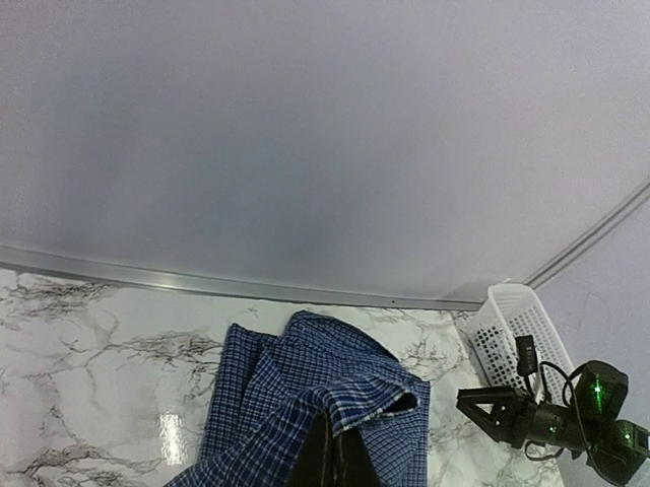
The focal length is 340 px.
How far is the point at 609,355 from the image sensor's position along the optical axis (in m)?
0.565

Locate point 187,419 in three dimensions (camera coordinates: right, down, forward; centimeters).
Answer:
(-14.6, 17.1, 29.7)

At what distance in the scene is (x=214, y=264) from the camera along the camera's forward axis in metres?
0.407

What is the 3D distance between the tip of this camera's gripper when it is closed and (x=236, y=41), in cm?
24.3

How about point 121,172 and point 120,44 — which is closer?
point 120,44

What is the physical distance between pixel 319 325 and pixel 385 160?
0.231m

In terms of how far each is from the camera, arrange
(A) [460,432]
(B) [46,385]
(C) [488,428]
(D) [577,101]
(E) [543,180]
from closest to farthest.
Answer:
(B) [46,385] → (D) [577,101] → (C) [488,428] → (E) [543,180] → (A) [460,432]

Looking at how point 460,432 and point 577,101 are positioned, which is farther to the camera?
point 460,432

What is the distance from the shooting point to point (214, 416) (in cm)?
30.4

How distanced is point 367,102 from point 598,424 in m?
0.458

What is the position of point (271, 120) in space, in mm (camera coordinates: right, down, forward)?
(-50, -109, 271)

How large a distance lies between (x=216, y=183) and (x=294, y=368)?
0.227 meters

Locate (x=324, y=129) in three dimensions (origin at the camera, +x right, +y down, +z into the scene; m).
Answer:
(-0.006, -0.107, 0.291)

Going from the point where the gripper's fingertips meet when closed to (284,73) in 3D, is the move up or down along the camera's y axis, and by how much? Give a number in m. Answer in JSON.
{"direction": "up", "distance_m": 0.189}

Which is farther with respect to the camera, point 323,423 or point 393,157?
point 393,157

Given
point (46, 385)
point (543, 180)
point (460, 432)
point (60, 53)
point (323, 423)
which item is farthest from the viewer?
point (460, 432)

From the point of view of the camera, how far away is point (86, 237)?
31.2cm

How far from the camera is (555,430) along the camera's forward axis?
1.087 feet

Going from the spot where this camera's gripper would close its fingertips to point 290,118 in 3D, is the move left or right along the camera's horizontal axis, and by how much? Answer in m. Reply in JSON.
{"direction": "left", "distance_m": 0.035}

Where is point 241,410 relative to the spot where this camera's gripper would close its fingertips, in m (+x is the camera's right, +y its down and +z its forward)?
(-0.094, 0.112, 0.225)

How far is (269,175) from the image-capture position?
1.043 ft

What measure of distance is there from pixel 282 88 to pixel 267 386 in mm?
288

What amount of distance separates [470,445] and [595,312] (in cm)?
44.2

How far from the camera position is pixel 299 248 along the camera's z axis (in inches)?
16.67

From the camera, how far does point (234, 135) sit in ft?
0.894

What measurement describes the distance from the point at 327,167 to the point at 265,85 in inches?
4.31

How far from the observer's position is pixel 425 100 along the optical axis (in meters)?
0.288
